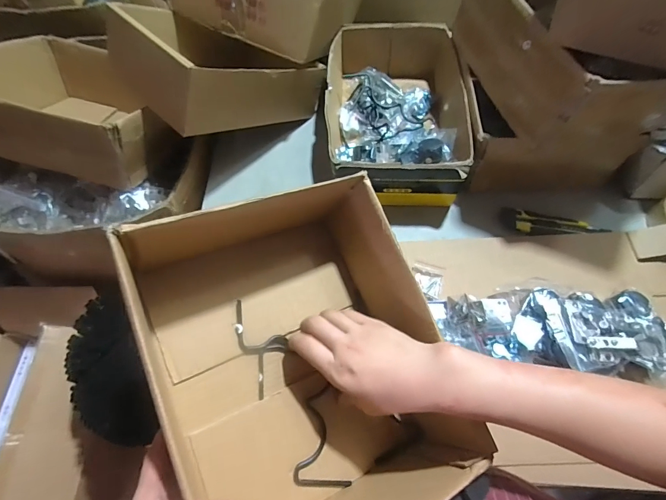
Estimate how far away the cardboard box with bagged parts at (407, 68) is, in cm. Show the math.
Edge pixels: (398, 23), (398, 205)
Physical size parallel to the image plane ≈ 34.3 cm
Apparent size = 205 − 23 = 182 px
Focal length ≈ 350 px
Distance from the camera = focal length × physical size ÷ apparent size = 350 × 34.3 ÷ 182 = 66.0 cm
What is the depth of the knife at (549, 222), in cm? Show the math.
Edge pixels: (499, 213), (609, 232)
Physical size parallel to the image plane ≈ 18.7 cm
Apparent size = √((609 − 499)² + (232 − 213)²) = 112 px
Distance from the camera = focal length × physical size ÷ apparent size = 350 × 18.7 ÷ 112 = 58.4 cm
